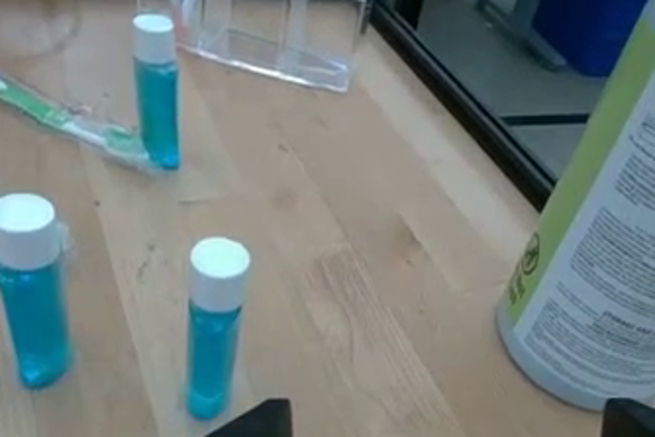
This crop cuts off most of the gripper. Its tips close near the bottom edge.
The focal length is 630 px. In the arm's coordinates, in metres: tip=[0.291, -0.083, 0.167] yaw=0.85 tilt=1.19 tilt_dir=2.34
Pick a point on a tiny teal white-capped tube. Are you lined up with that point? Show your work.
Tiny teal white-capped tube: pixel (218, 253)
Going straight down, the gripper lands: below the image
Gap right in the image ≈ -0.062 m
Gap up in the image ≈ 0.122 m
Image right, in the arm's axes = (cos(yaw), sin(yaw)) = (cos(0.85), sin(0.85)) = (0.660, 0.751)
Image up, in the arm's axes = (-sin(yaw), cos(yaw)) = (-0.751, 0.660)
Move = gap right × image right + gap up × image up = -0.062 × (0.660, 0.751) + 0.122 × (-0.751, 0.660) = (-0.133, 0.034) m
New position = tip + move = (0.291, -0.083) + (-0.133, 0.034) = (0.158, -0.049) m
Distance to move = √((-0.133)² + 0.034²) = 0.137 m
Lined up (within 0.02 m)? 0.137 ≥ 0.02, so no
